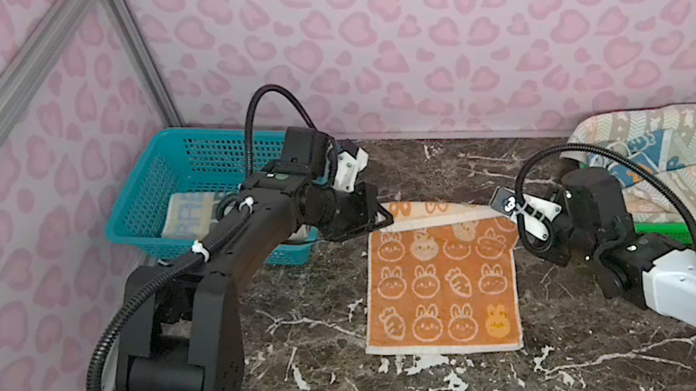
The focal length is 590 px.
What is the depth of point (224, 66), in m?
1.133
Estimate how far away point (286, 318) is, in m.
0.970
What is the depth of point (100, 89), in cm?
99.4
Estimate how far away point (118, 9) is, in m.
0.997
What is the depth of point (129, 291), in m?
0.506
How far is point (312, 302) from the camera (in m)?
0.990
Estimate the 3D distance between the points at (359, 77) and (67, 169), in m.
0.522
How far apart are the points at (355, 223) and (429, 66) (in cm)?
42.4
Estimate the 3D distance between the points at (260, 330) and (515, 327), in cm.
41.3
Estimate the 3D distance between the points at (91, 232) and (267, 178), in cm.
44.9
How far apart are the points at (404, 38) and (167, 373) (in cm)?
75.0
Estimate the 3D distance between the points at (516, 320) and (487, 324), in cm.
4.9
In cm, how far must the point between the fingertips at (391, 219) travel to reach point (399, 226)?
1.8
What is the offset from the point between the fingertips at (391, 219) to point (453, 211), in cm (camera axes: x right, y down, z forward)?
9.9, -1.3, -1.5
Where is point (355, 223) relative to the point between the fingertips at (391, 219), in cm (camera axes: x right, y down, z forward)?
-4.4, 0.0, -9.5
